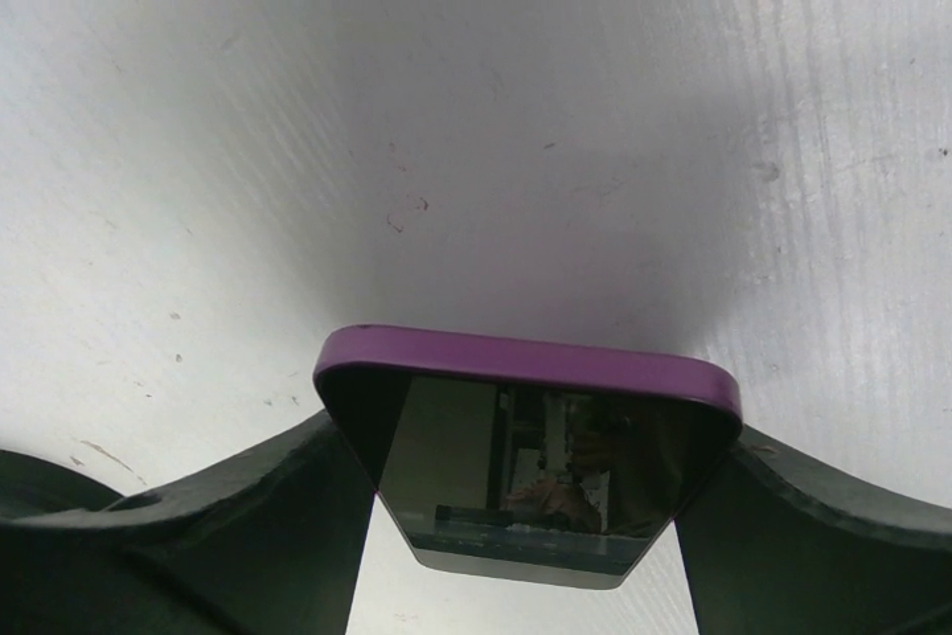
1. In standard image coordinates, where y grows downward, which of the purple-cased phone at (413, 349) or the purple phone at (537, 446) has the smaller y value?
the purple-cased phone
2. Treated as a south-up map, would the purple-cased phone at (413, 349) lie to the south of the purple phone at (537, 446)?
yes
